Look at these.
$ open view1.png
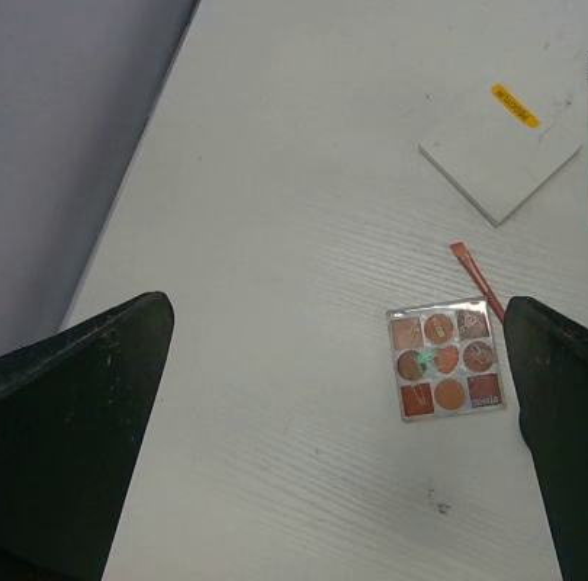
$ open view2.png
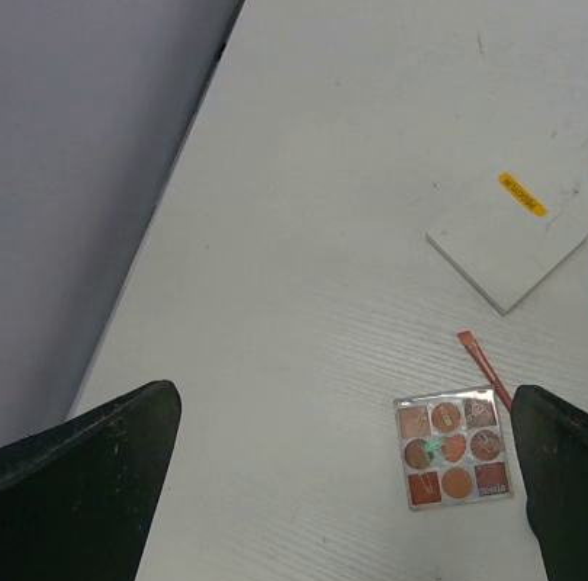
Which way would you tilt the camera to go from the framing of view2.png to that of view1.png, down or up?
down
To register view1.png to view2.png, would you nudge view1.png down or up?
down
